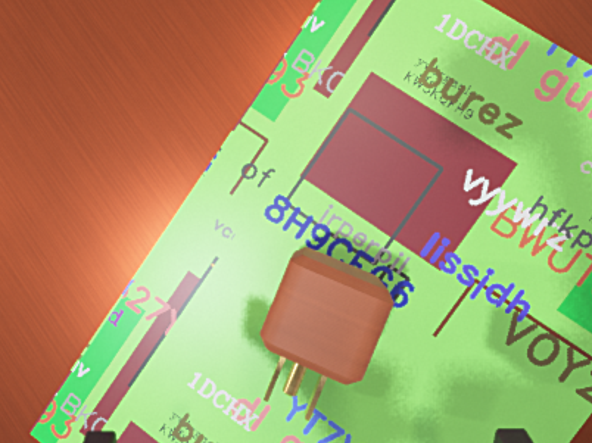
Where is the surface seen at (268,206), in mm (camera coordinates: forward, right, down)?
(176, -10, -5)

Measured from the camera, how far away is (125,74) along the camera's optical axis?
0.210m

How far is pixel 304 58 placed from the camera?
0.174 metres

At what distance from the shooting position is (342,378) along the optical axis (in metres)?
0.140

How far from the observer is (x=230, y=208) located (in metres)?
0.176

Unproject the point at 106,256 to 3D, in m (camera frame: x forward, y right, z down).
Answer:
(0.212, -0.080, 0.015)

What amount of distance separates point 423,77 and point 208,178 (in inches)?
3.13

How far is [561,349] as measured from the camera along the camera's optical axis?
173 mm

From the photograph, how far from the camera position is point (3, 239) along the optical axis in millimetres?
214

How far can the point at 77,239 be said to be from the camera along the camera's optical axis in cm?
21.2

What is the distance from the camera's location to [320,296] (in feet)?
0.454
